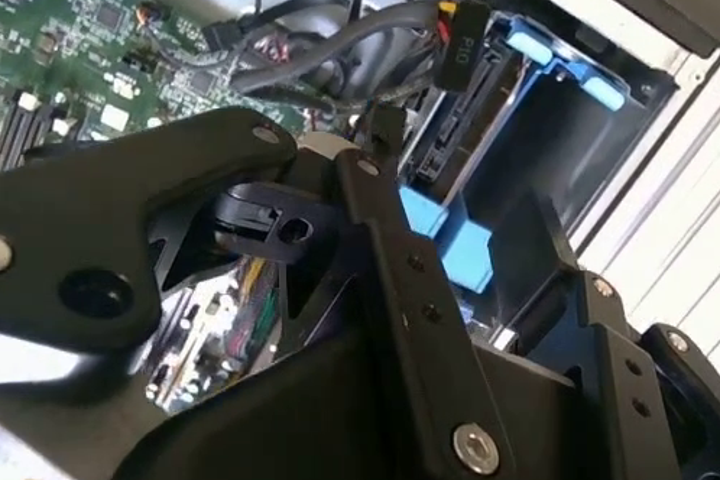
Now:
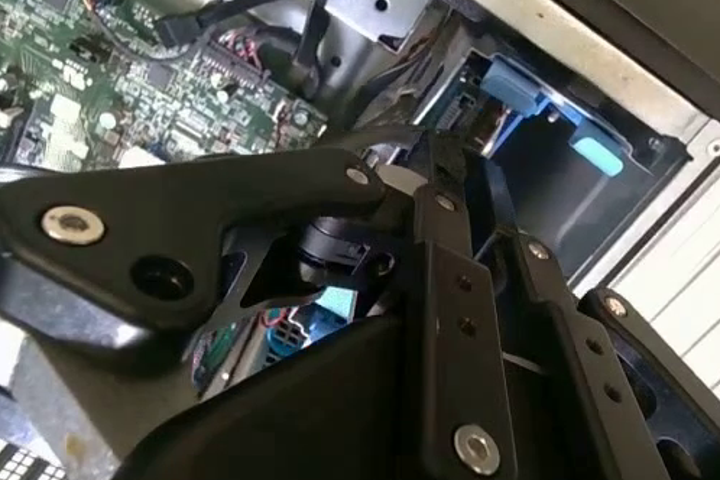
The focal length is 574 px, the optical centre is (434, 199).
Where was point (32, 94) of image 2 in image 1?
[85, 106]
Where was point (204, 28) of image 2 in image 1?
[244, 34]
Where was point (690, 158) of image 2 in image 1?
[677, 87]
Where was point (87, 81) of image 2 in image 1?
[135, 91]
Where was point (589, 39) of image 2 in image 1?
out of view
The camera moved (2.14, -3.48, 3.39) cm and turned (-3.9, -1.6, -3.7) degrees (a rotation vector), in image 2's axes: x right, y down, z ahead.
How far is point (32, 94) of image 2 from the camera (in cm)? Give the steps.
Same point in image 1: (85, 106)
Lens distortion: small
With the camera's turn undone = (85, 106) rotated by (3.9, 1.6, 3.7) degrees = (110, 45)
Shift in x = 110 - 32 = 78 px
Pixels from centre = 110 - 434 = -324 px
Depth = (focal length · move right - pixels from centre · move ahead) / shift = (574 · 2.14 - (-324) · 3.39) / 78 = (1228.36 - (-1098.36)) / 78 = 2326.72 / 78 = 29.8 cm
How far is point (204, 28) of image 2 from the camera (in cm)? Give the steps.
Same point in image 1: (244, 34)
Lens distortion: small
With the camera's turn undone = (244, 34) rotated by (3.9, 1.6, 3.7) degrees = (270, -19)
Shift in x = 270 - 204 = 66 px
Pixels from centre = 270 - 434 = -164 px
Depth = (focal length · move right - pixels from centre · move ahead) / shift = (574 · 2.14 - (-164) · 3.39) / 66 = (1228.36 - (-555.96)) / 66 = 1784.32 / 66 = 27.0 cm
